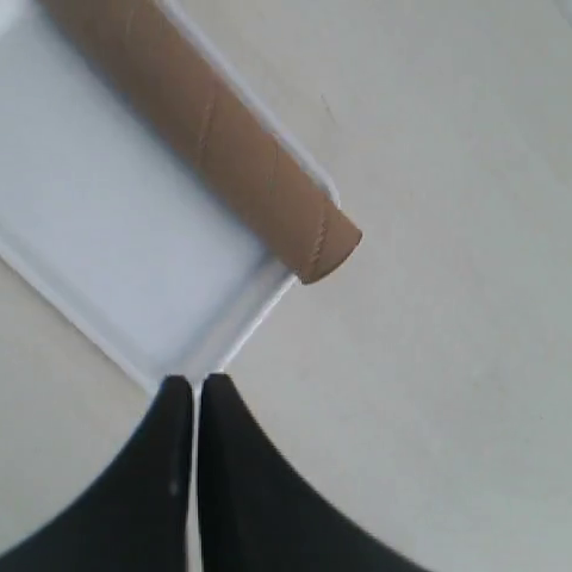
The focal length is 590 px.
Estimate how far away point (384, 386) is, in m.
0.432
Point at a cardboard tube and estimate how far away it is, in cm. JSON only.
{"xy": [129, 36], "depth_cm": 34.2}
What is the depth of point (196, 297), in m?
0.397
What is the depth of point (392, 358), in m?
0.437
